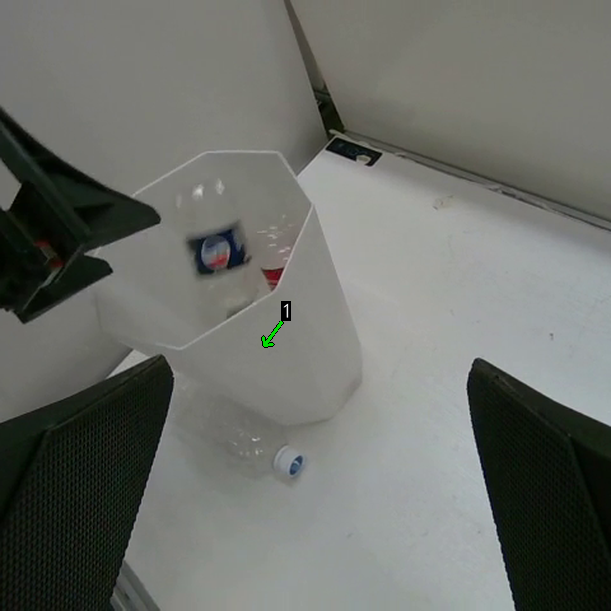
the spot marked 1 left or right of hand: Left
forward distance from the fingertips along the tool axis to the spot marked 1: 6 inches
